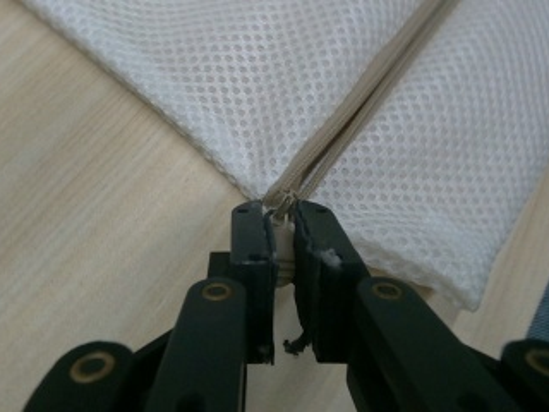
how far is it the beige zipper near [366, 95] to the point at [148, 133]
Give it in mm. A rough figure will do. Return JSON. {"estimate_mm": 95}
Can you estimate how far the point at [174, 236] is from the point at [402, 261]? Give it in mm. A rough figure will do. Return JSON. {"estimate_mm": 87}
